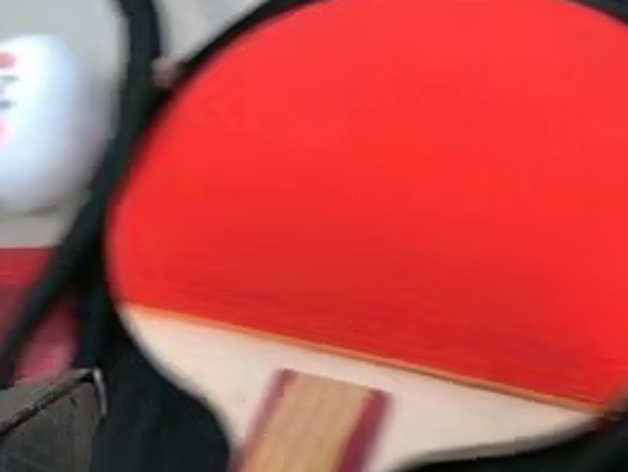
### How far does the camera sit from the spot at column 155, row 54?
298 millimeters

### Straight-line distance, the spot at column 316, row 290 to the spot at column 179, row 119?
74 millimeters

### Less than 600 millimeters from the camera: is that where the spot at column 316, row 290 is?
Yes

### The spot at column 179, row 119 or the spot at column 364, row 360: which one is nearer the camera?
The spot at column 364, row 360

